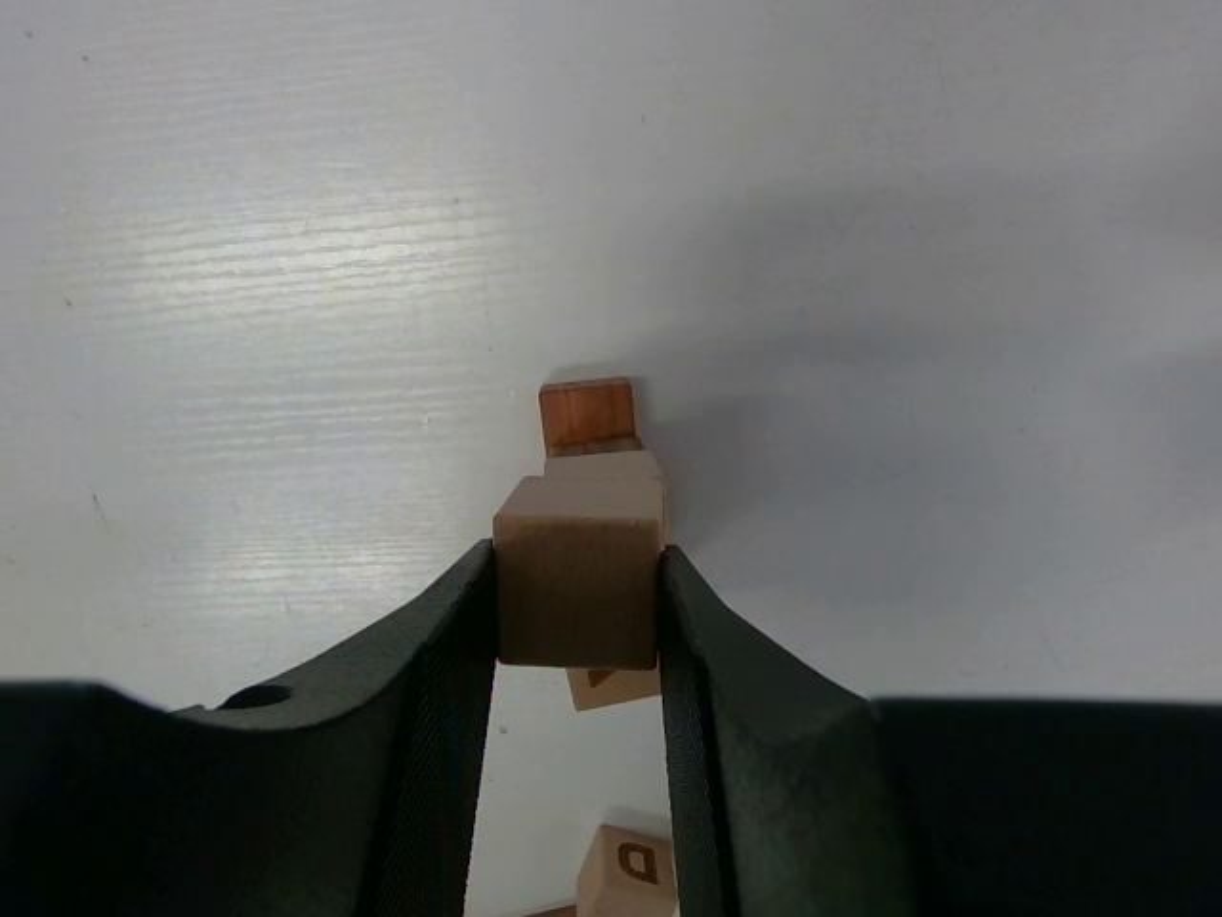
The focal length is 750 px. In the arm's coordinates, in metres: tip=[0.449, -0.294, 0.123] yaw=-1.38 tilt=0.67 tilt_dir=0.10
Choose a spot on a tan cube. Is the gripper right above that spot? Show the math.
Tan cube: pixel (579, 543)
Going straight down, the gripper lands at: (578, 551)
Error right in the image ~ 0.000 m
Error up in the image ~ 0.006 m
Image right, in the arm's axes = (cos(yaw), sin(yaw)) = (cos(-1.38), sin(-1.38)) = (0.190, -0.982)
Image up, in the arm's axes = (-sin(yaw), cos(yaw)) = (0.982, 0.190)
Move = error right * image right + error up * image up = 0.000 * (0.190, -0.982) + 0.006 * (0.982, 0.190) = (0.006, 0.001) m
Target = tip + move = (0.449, -0.294) + (0.006, 0.001) = (0.455, -0.293) m
Distance to move = sqrt(0.006**2 + 0.001**2) = 0.006 m
Lined up (within 0.02 m)? 0.006 < 0.02, so yes
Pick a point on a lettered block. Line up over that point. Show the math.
Lettered block: pixel (625, 879)
Going straight down, the gripper lands at: (578, 551)
Error right in the image ~ 0.018 m
Error up in the image ~ -0.160 m
Image right, in the arm's axes = (cos(yaw), sin(yaw)) = (cos(-1.38), sin(-1.38)) = (0.190, -0.982)
Image up, in the arm's axes = (-sin(yaw), cos(yaw)) = (0.982, 0.190)
Move = error right * image right + error up * image up = 0.018 * (0.190, -0.982) + (-0.160) * (0.982, 0.190) = (-0.154, -0.048) m
Target = tip + move = (0.449, -0.294) + (-0.154, -0.048) = (0.295, -0.342) m
Distance to move = sqrt((-0.154)**2 + (-0.048)**2) = 0.161 m
Lined up before the move (within 0.02 m)? 0.161 >= 0.02, so no
